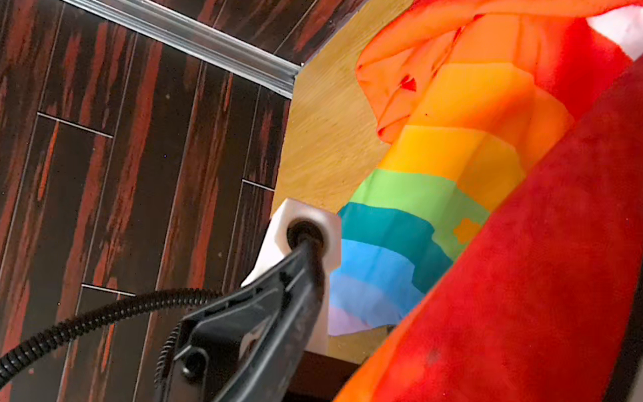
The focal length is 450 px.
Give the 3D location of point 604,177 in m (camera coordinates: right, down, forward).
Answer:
(0.068, -0.004, 0.116)

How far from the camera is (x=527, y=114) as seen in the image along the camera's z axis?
265 millimetres

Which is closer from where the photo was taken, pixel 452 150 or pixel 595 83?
pixel 595 83

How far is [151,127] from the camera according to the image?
0.758 meters

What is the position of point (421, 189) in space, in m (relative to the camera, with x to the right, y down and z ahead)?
(0.080, -0.006, 0.378)

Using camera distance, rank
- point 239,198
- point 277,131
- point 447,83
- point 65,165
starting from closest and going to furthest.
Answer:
point 447,83 < point 65,165 < point 239,198 < point 277,131

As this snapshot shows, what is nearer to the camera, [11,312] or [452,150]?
[452,150]

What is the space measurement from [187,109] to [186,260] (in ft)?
0.811

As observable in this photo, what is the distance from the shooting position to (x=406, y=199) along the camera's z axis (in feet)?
1.300

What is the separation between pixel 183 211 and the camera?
0.760 m

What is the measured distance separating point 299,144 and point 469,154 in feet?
1.390

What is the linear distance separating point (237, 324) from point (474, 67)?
0.242 m

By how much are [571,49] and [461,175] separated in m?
0.090

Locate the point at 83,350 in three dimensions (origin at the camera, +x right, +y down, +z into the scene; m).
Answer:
(-0.377, 0.222, 0.653)

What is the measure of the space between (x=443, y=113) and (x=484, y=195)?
78mm

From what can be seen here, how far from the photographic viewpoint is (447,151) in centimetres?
34.2

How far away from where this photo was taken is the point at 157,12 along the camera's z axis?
76.1cm

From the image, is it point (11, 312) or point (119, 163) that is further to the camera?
point (119, 163)

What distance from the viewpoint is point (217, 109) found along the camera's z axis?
0.820 metres

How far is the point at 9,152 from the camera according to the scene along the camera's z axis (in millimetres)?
653

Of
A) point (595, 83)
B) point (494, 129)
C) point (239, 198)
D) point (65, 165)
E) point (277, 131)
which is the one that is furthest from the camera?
point (277, 131)

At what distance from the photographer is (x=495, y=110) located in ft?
0.973

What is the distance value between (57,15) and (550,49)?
73.8 centimetres
